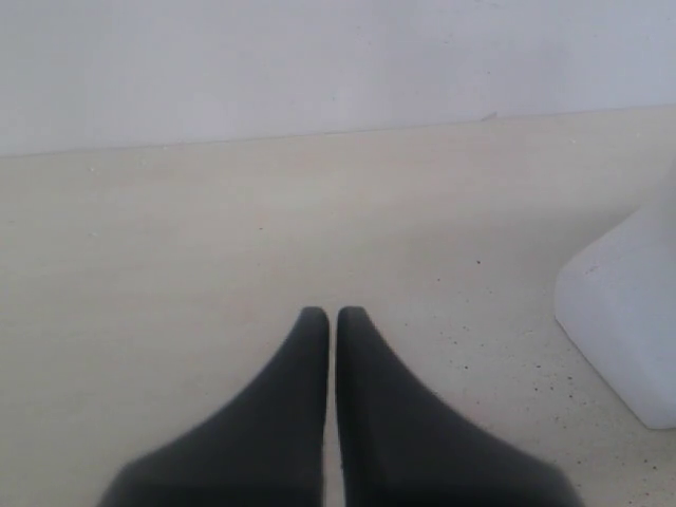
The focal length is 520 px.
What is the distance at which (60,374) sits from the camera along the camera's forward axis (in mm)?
358

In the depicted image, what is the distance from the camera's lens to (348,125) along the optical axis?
699mm

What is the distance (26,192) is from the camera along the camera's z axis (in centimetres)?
57.6

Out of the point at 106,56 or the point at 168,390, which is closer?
the point at 168,390

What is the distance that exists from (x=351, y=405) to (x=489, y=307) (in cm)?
34.5

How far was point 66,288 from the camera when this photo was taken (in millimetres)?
435

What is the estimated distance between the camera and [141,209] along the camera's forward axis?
53.9 cm

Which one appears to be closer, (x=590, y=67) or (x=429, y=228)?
(x=429, y=228)

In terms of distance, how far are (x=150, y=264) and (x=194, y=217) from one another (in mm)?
81

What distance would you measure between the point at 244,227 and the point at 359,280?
139 millimetres

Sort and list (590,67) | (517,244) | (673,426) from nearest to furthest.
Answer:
(673,426), (517,244), (590,67)

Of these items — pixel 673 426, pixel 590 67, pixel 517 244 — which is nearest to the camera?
pixel 673 426

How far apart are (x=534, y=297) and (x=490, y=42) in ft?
1.289

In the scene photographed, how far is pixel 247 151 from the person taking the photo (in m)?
0.661

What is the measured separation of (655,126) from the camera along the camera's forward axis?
2.314 ft

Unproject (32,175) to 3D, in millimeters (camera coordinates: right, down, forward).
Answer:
(-353, -63, 611)

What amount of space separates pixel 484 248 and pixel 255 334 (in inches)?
8.69

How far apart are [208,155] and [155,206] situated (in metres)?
0.129

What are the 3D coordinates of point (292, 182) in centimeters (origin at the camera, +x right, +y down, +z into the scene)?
(-5.0, -5.4, 58.9)

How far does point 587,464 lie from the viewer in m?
0.293

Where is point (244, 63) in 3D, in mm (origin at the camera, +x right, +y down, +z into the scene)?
(-110, -199, 626)

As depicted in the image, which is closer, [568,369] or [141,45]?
[568,369]

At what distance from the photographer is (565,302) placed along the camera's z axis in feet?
1.242
